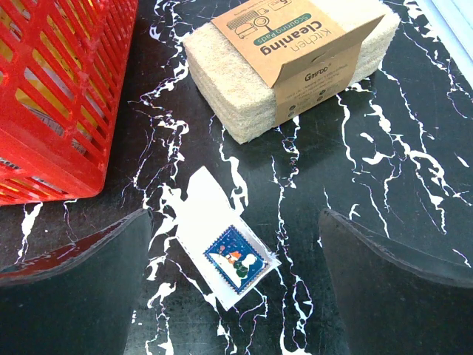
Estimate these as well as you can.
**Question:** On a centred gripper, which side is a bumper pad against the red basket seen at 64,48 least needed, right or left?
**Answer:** right

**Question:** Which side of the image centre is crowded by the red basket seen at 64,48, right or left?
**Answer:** left

